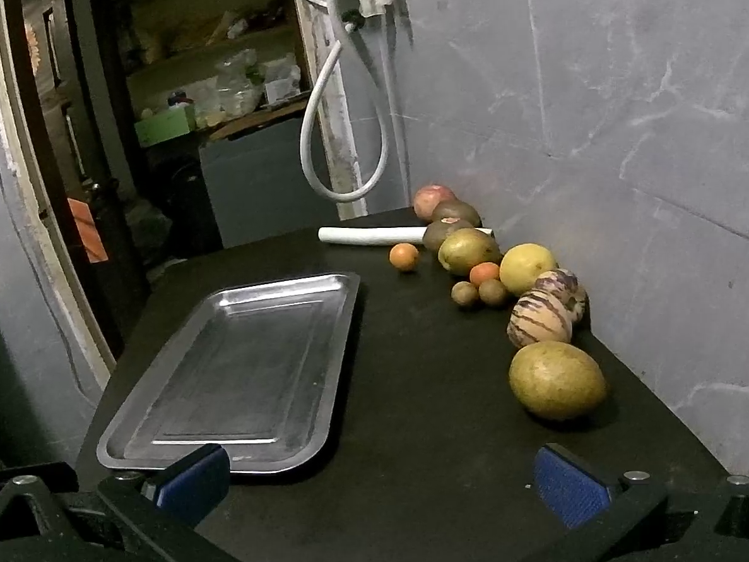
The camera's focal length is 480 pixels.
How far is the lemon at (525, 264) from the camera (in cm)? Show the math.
Physical span ≈ 5.5 cm
Endpoints: (501, 282), (547, 249)
Apparent span = √((547 − 501)² + (282 − 249)²) = 57 px
Depth = focal length × physical span / apparent span = 480 × 5.5 / 57 = 46.3 cm
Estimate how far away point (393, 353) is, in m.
0.422
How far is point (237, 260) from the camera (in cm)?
69.8
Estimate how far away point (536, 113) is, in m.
0.389
